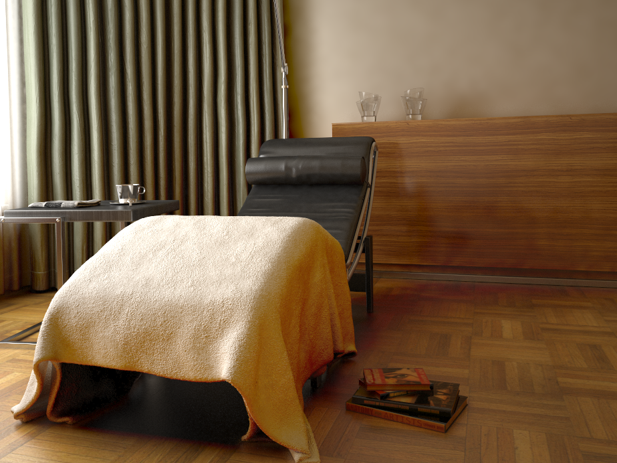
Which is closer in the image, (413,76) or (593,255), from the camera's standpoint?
(593,255)

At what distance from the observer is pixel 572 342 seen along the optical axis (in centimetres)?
224

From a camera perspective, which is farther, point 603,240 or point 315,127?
point 315,127

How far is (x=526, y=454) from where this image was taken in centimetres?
143

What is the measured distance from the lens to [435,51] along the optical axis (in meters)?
3.61

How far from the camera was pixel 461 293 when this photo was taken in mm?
3038

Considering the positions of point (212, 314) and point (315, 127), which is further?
point (315, 127)

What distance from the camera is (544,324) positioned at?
2.47m

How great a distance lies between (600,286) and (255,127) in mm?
2116

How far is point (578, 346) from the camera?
219cm

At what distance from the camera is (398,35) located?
12.0ft

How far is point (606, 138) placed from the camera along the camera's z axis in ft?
9.90

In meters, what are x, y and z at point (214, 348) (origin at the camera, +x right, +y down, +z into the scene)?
(-0.22, 0.27, 1.40)

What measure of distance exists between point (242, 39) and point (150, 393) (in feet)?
7.85

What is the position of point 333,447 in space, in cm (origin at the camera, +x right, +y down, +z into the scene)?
(6, 52, 147)

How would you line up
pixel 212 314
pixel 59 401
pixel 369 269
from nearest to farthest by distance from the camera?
1. pixel 212 314
2. pixel 59 401
3. pixel 369 269

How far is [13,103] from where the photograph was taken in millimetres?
2974

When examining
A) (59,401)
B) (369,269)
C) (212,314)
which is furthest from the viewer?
(369,269)

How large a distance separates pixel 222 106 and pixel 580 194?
2059mm

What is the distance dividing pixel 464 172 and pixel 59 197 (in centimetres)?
220

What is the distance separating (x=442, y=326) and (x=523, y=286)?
915mm

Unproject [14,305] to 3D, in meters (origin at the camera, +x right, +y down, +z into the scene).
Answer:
(-1.44, 0.36, 2.91)

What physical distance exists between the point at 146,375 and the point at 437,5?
2804 millimetres
